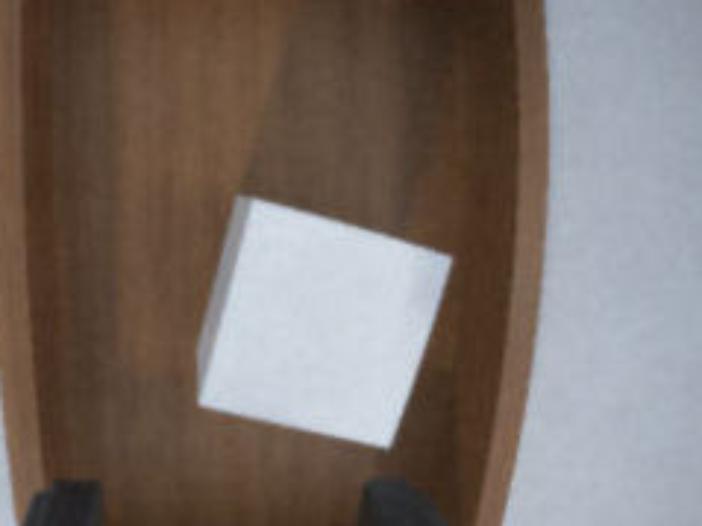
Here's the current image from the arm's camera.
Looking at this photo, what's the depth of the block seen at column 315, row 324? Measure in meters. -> Estimated at 0.116 m.
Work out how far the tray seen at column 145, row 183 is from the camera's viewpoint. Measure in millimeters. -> I'd say 142 mm.
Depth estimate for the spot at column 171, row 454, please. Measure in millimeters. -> Somewhere near 152 mm.
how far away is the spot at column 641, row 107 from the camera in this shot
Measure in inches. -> About 7.0 in.
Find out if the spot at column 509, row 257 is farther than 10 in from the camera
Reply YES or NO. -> NO
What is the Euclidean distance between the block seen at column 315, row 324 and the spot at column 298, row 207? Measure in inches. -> I get 1.8 in.
